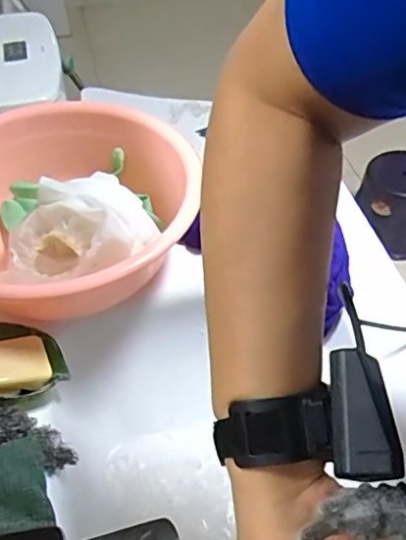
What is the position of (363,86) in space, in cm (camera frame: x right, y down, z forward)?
(7.5, -8.3, 28.9)

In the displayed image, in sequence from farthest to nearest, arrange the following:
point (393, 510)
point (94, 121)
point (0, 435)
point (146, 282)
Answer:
point (94, 121) > point (146, 282) > point (0, 435) > point (393, 510)

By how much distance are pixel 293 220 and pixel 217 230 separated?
42 millimetres

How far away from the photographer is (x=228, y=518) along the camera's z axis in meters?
0.541

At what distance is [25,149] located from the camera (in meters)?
0.671

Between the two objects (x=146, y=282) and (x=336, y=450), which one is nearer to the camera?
(x=336, y=450)

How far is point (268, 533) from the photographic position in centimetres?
28.2

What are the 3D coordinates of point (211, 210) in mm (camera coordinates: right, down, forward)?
(4, -31, 329)

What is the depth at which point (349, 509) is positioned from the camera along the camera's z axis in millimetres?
281

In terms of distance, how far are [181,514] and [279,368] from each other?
312mm

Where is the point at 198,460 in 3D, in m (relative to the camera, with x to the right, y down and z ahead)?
(-0.005, 0.201, 0.580)

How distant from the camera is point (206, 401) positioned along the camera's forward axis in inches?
24.18

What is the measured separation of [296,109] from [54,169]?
446 millimetres

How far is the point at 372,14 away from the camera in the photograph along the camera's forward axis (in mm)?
279

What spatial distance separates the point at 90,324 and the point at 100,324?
11mm

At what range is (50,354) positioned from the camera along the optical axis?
541mm

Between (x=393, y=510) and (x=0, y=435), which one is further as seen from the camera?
(x=0, y=435)

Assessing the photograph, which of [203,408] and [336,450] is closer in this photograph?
[336,450]

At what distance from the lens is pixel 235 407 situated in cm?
30.3

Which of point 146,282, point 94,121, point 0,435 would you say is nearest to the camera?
point 0,435

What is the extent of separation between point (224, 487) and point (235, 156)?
0.379 meters

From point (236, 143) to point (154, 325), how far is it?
33.8 centimetres

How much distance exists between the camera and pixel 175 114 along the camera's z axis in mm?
1613
